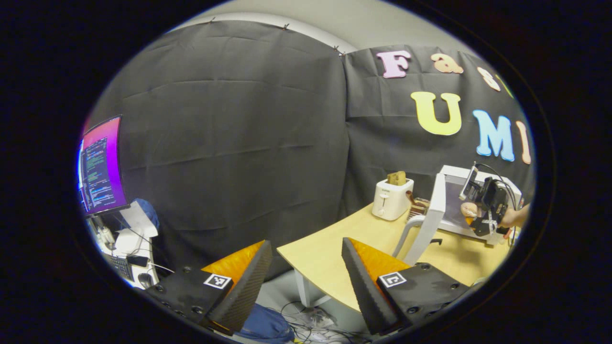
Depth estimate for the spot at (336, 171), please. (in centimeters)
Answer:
103.8 centimeters.
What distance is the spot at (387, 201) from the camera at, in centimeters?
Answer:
59.4 centimeters.
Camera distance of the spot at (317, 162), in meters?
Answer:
0.925 meters.
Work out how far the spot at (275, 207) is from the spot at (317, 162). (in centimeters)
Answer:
39.4 centimeters.
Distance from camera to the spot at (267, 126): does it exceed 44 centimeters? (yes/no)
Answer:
Yes.
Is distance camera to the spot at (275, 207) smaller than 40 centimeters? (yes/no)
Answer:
No.
